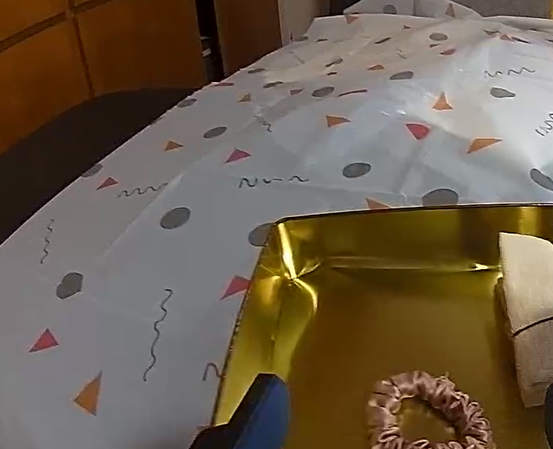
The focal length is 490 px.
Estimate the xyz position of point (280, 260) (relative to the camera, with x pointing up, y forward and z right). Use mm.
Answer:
(-24, 330, 3)

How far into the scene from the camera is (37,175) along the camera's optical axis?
63.8 cm

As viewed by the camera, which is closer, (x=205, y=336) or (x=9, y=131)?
(x=205, y=336)

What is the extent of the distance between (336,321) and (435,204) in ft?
0.465

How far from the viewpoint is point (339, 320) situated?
0.308 metres

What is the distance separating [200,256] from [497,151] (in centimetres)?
28.8

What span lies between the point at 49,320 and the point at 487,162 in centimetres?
41.2

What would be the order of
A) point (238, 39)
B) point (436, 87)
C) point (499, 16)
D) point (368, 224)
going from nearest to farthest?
point (368, 224) < point (436, 87) < point (499, 16) < point (238, 39)

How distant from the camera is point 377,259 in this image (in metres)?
0.337

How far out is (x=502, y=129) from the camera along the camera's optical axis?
1.457 ft

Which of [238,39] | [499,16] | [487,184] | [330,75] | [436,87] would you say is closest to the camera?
[487,184]

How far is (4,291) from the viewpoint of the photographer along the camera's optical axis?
423mm

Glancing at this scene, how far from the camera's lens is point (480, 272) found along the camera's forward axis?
1.035 feet

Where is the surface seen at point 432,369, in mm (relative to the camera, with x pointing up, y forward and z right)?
(-84, 261, 88)

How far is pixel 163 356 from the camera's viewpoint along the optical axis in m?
0.318

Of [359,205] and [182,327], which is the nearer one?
[182,327]

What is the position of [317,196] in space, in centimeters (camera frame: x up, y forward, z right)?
(2.5, 43.6, 3.7)

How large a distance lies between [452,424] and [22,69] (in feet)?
3.089

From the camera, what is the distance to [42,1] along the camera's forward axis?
0.819 meters

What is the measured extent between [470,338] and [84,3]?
3.274 ft

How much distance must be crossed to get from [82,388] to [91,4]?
0.889m

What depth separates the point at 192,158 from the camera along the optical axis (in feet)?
1.809

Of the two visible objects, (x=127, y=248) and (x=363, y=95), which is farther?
(x=363, y=95)
